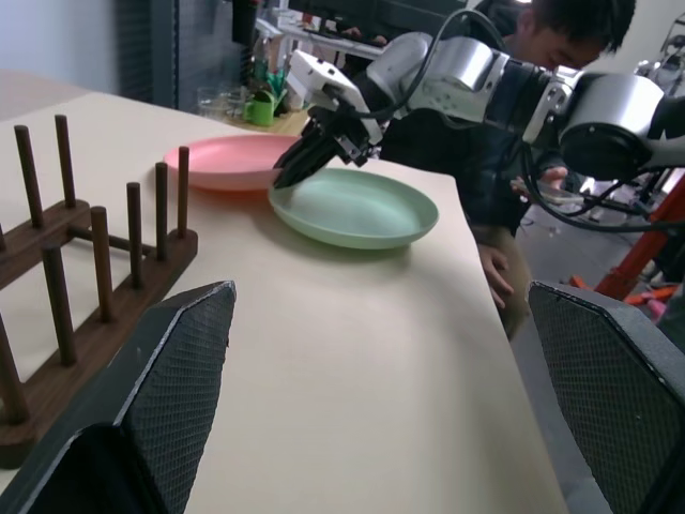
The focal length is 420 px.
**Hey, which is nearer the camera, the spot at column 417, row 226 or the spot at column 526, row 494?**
That would be the spot at column 526, row 494.

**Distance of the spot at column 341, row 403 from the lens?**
It's about 27.0cm away.

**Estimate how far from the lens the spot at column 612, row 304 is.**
Maybe 7.8cm.

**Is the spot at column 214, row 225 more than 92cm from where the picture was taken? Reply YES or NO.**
NO

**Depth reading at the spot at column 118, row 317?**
It's about 27.1cm away.

